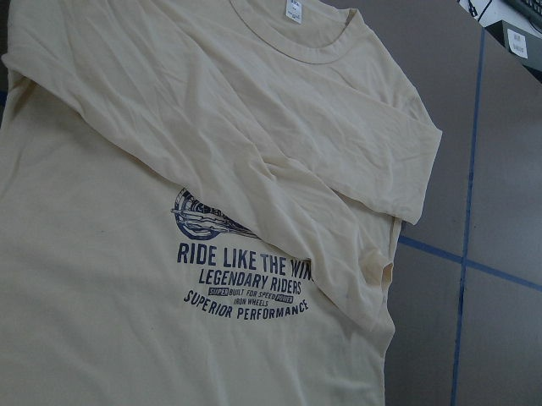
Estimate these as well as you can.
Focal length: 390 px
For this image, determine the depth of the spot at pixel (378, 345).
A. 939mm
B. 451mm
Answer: B. 451mm
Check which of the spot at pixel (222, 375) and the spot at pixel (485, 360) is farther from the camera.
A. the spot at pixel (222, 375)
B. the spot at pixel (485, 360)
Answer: B. the spot at pixel (485, 360)
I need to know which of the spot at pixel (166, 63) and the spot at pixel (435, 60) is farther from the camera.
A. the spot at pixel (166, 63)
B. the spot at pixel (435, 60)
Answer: B. the spot at pixel (435, 60)
